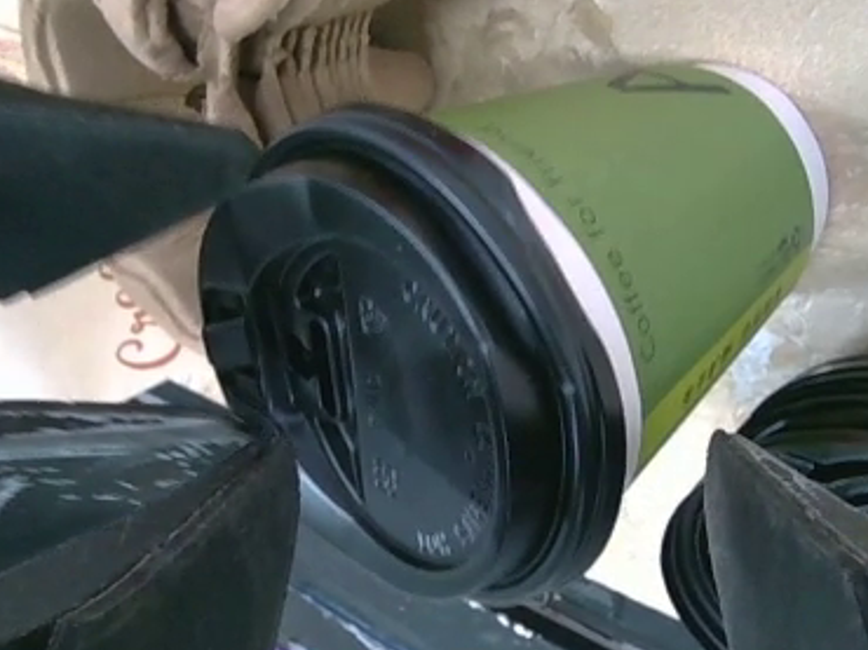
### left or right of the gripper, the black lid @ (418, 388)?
left

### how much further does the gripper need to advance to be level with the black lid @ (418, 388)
0.005 metres

